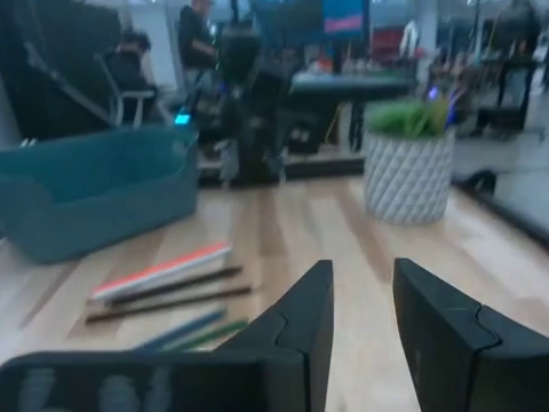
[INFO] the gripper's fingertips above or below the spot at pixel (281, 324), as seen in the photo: above
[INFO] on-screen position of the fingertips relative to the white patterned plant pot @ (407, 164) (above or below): below
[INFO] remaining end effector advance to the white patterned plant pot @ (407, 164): 0.409 metres
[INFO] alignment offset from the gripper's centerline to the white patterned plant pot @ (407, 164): right 0.099 metres, down 0.070 metres
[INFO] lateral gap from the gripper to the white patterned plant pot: right 0.099 metres
